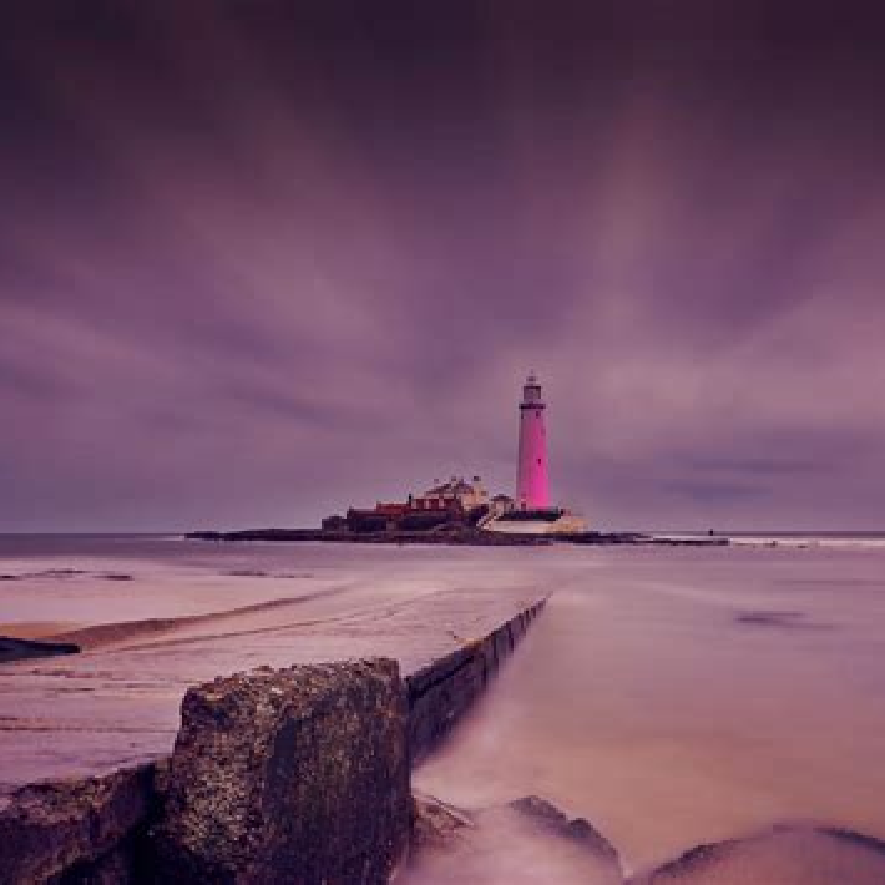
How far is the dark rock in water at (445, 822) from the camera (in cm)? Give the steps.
Opposite edges: (413, 822), (472, 822)
True size ≈ 20.5 cm
Size in the image = 472 − 413 = 59 px
Focal length ≈ 760 px
Depth = focal length × true size ÷ size in the image = 760 × 20.5 ÷ 59 = 264.1 cm
